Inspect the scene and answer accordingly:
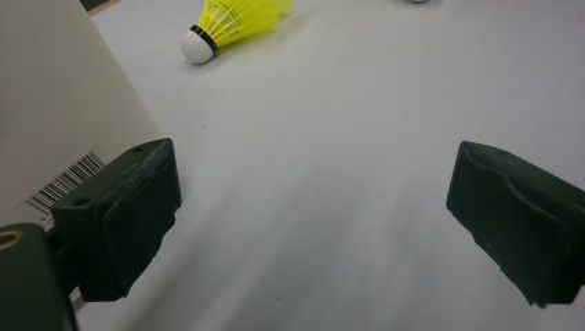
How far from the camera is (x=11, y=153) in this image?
0.282 feet

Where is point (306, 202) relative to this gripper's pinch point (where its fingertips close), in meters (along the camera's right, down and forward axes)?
(-0.003, 0.016, 0.039)

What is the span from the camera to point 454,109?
0.175 metres

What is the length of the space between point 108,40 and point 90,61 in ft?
0.892

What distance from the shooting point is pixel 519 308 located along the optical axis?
0.351ft

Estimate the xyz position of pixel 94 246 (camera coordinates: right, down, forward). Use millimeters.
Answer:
(-43, 17, 64)

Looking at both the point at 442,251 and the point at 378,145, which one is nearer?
the point at 442,251

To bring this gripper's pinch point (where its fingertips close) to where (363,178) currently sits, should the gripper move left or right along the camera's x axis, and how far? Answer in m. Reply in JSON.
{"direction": "right", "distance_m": 0.026}

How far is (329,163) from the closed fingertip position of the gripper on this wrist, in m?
0.054

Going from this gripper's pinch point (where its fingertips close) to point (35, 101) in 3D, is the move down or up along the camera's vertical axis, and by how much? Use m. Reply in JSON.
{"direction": "up", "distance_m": 0.021}

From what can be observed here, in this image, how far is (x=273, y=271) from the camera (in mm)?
130

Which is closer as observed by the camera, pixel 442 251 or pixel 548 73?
pixel 442 251

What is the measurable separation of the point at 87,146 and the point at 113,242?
0.054m

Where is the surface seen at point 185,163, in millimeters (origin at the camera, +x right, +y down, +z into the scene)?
(-65, -1, 181)

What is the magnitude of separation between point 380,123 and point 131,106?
0.130m

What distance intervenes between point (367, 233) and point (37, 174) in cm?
12.3

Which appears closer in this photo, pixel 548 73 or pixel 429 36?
pixel 548 73

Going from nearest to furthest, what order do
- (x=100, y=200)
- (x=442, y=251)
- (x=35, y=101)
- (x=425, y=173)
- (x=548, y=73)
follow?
(x=100, y=200) < (x=35, y=101) < (x=442, y=251) < (x=425, y=173) < (x=548, y=73)

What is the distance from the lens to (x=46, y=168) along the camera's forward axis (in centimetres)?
9.3

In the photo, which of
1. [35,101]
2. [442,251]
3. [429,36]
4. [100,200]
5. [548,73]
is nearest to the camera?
[100,200]

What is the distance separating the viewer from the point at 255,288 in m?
0.126

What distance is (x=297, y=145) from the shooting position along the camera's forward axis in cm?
17.6

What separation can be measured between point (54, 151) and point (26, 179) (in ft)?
0.037

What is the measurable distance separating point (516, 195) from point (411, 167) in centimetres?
8.8

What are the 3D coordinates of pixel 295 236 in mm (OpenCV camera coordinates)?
(1, 33, 139)

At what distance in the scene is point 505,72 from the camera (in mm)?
189

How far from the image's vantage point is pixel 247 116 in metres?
0.200
